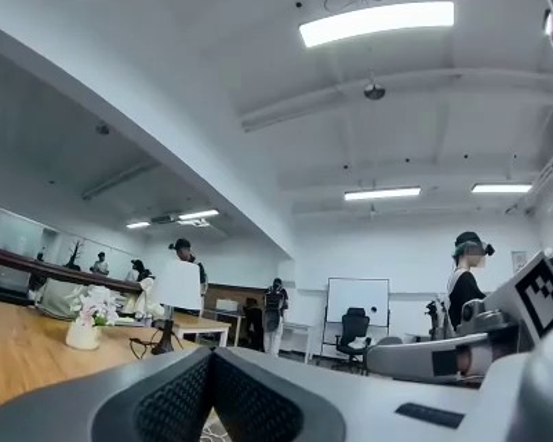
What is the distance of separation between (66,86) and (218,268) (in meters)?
4.892

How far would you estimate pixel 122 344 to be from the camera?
1.641 feet

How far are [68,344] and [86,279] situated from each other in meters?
0.655

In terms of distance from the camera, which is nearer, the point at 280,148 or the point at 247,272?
the point at 280,148

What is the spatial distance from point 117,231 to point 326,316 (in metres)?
5.724

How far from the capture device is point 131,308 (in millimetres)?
1107

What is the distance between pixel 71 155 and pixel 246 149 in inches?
124.76

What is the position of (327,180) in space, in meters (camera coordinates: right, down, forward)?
(0.997, -0.787, 4.171)

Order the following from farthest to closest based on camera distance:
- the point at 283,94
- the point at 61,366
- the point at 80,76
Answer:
the point at 283,94, the point at 80,76, the point at 61,366

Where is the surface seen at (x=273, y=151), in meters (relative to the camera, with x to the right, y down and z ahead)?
(-0.017, -1.165, 3.500)

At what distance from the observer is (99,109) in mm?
1023

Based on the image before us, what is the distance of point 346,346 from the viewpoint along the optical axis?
346.3 cm

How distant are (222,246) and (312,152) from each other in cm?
329.1

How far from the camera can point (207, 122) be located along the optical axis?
6.936 feet

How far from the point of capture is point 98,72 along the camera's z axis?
0.925 meters

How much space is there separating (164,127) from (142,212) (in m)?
4.573

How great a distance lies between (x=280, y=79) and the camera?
2.424 m

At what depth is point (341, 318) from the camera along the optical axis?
13.078 ft

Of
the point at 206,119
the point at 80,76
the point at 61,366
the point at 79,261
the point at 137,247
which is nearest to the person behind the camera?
the point at 61,366

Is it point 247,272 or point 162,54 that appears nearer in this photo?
point 162,54

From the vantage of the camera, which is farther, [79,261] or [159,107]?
[79,261]

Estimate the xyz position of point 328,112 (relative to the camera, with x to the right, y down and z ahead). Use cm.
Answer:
(76.4, -147.5, 283.1)

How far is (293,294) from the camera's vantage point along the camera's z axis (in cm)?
451.5
